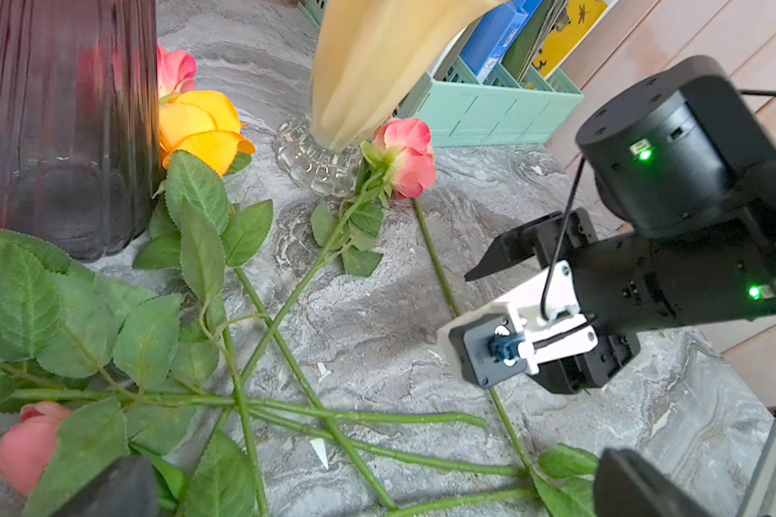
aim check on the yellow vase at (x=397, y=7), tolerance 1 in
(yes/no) no
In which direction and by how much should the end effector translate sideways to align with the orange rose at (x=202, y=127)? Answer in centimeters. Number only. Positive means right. -11.2
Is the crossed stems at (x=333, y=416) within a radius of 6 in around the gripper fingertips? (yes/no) no
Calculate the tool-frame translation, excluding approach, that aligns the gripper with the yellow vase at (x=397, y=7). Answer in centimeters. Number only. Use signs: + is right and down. 1.5, -5.7
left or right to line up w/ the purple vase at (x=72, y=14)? left
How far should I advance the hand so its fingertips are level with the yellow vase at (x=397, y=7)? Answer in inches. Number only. 10.0
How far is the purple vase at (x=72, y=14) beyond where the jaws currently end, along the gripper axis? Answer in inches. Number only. 5.8
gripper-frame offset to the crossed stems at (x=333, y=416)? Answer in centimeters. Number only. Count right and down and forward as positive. -2.6, 15.5, 14.3
